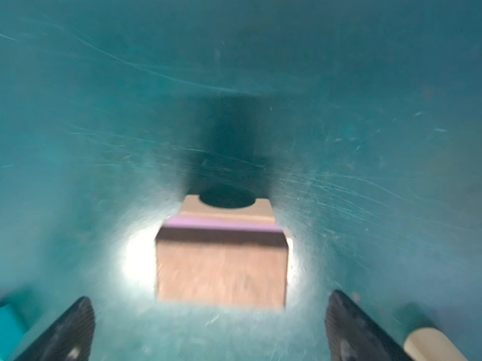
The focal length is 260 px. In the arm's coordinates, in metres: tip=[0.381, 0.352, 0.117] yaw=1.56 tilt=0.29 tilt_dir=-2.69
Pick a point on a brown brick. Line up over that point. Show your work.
Brown brick: pixel (221, 268)
Where the gripper would land: (206, 272)
Error right in the image ≈ 0.007 m
Error up in the image ≈ 0.002 m
Image right, in the arm's axes = (cos(yaw), sin(yaw)) = (cos(1.56), sin(1.56)) = (0.011, 1.000)
Image up, in the arm's axes = (-sin(yaw), cos(yaw)) = (-1.000, 0.011)
Move = error right × image right + error up × image up = 0.007 × (0.011, 1.000) + 0.002 × (-1.000, 0.011) = (-0.002, 0.007) m
Target = tip + move = (0.381, 0.352) + (-0.002, 0.007) = (0.379, 0.359) m
Distance to move = √((-0.002)² + 0.007²) = 0.007 m
Lined up before moving (within 0.02 m)? 0.007 < 0.02, so yes
